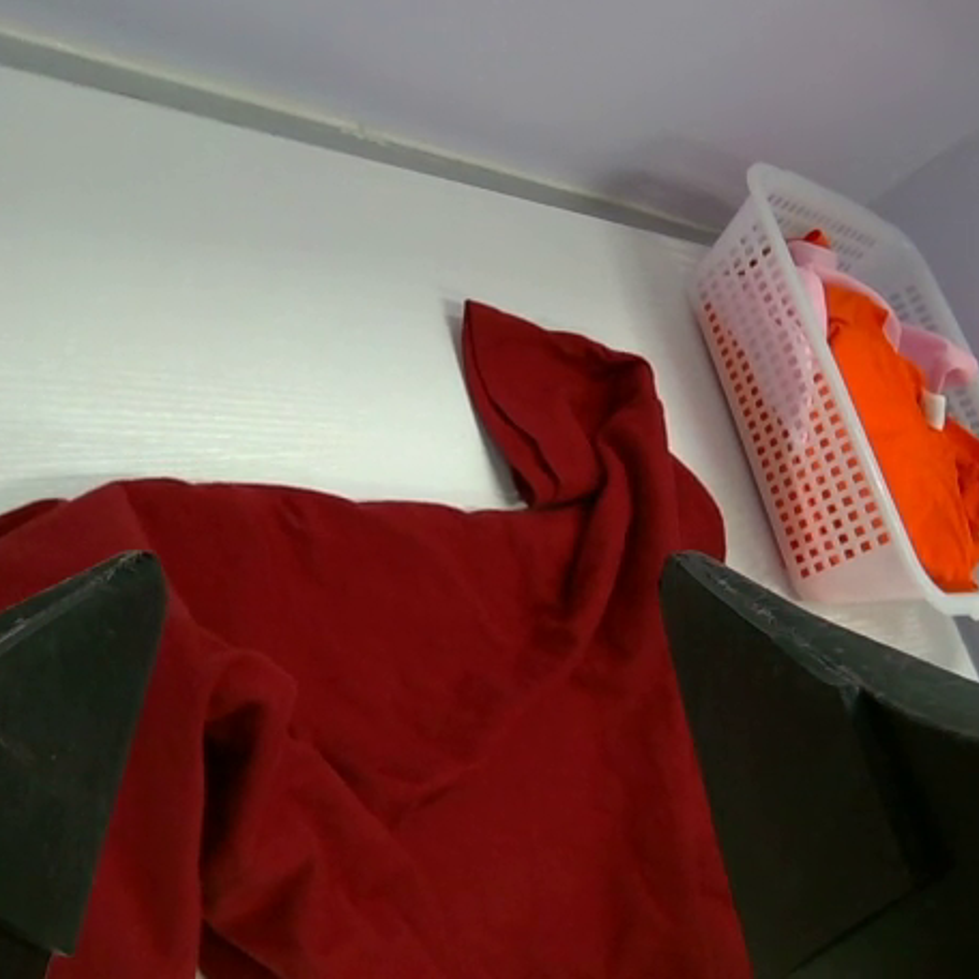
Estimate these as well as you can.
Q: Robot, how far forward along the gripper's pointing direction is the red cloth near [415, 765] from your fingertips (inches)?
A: 2
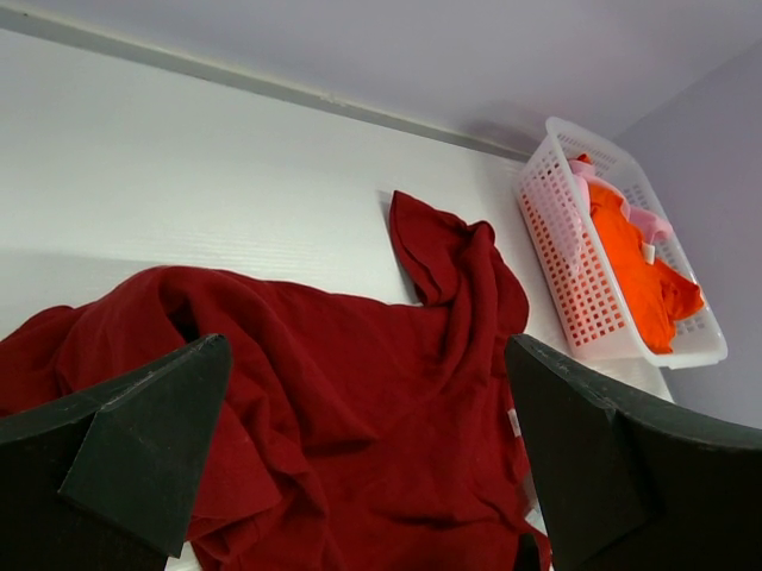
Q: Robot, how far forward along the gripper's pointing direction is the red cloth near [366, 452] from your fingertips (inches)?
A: 2
